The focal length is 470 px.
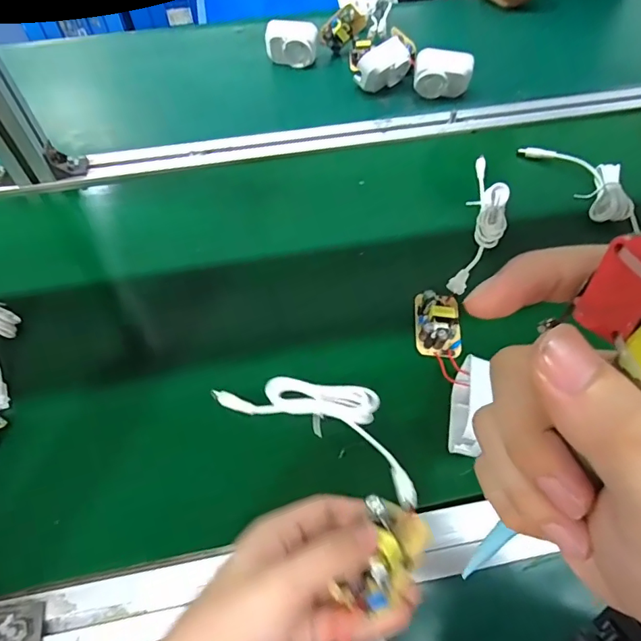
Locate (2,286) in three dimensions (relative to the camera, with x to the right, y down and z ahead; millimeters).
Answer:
(-359, -38, 529)

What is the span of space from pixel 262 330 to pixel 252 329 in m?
0.01

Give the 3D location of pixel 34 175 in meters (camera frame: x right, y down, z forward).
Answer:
(-0.307, -0.156, 0.505)

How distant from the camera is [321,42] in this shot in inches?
26.21

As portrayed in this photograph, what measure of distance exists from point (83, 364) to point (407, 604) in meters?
0.33

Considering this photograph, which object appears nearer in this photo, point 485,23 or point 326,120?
point 326,120

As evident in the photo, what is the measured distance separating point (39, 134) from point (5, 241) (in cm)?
12.3

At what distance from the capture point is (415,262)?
0.53 m

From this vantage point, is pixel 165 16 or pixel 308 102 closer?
pixel 308 102

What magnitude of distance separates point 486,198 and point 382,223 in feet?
0.39

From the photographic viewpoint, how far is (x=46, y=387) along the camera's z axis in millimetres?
394

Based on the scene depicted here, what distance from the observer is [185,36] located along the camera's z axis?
74.0cm

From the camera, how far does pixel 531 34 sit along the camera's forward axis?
30.16 inches

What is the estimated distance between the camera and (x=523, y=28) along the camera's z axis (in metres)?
0.77

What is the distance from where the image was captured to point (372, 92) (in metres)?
0.61

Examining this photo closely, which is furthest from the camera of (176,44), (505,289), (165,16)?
(165,16)

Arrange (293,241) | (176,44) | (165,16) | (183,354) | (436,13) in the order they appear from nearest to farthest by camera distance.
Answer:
(183,354) < (293,241) < (176,44) < (436,13) < (165,16)

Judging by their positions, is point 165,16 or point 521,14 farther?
point 165,16

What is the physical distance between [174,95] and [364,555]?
0.66 m

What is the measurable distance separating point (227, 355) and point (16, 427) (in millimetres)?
208

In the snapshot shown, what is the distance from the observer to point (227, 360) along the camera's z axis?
519 millimetres

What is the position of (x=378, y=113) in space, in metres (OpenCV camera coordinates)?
(0.072, -0.259, 0.588)

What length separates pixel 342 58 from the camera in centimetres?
68.9
